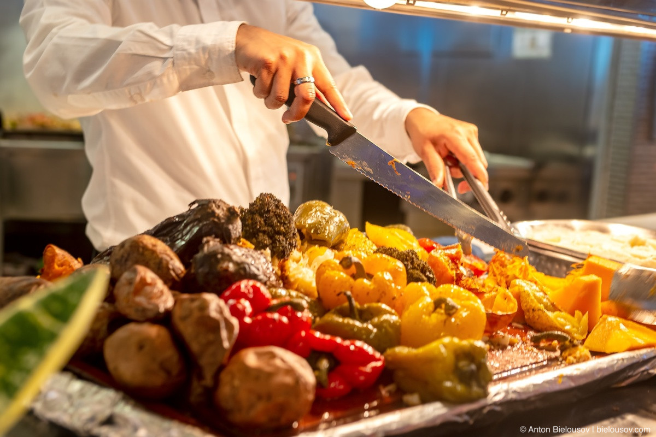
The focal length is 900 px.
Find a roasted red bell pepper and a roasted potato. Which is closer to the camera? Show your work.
Roasted red bell pepper: pixel (338, 362), depth: about 79.9 cm
Roasted potato: pixel (265, 388), depth: about 70.6 cm
Compare the depths: 70.6 < 79.9
Closer to the camera: roasted potato
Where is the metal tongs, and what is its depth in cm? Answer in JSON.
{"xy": [481, 199], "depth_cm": 114.1}
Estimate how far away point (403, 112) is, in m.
1.381
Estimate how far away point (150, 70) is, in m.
1.076
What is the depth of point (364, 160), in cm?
100.2
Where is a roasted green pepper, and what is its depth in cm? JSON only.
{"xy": [441, 370], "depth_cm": 79.1}
